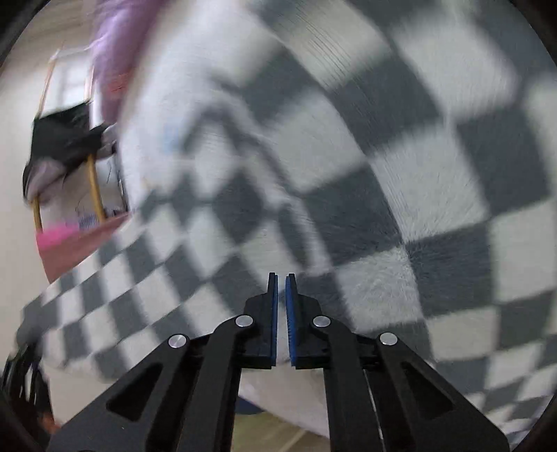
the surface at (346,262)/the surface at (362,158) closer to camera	surface at (362,158)
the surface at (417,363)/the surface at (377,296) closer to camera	surface at (417,363)
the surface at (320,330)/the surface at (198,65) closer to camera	surface at (320,330)
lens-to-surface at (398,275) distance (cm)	9.5
